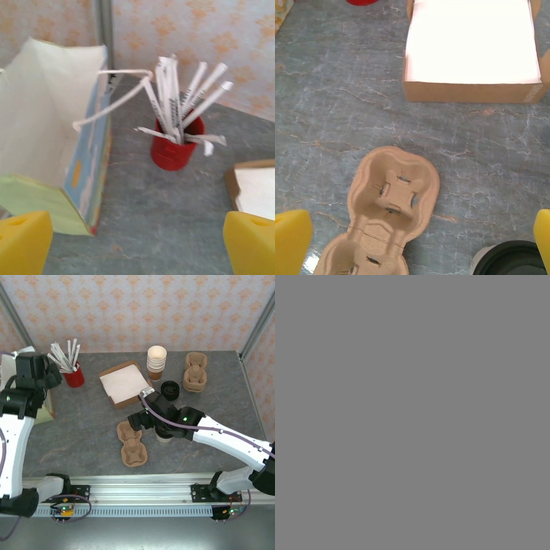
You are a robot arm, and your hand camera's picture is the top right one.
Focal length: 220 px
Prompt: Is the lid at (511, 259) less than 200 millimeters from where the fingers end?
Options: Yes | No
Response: Yes

